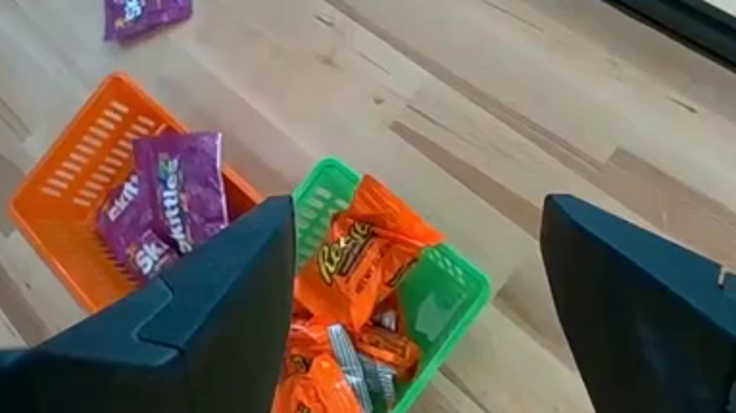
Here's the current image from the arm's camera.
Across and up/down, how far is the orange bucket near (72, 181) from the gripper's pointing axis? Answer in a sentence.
To center the orange bucket near (72, 181) on the tool axis, the gripper moves 8 inches left and 5 inches down.
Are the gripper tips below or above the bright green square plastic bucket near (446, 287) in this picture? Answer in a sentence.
In the picture, the gripper tips are above the bright green square plastic bucket near (446, 287).
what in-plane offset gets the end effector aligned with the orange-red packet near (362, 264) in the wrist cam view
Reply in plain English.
Needs 1 inch left and 5 inches down to point at the orange-red packet near (362, 264).
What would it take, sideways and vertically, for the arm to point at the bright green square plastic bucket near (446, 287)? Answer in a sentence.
I'd say 1 inch right and 6 inches down.
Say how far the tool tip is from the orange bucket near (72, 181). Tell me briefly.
15 inches in a straight line.
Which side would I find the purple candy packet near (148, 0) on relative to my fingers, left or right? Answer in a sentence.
Pretty sure it's left.
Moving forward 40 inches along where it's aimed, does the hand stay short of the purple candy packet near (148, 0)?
No
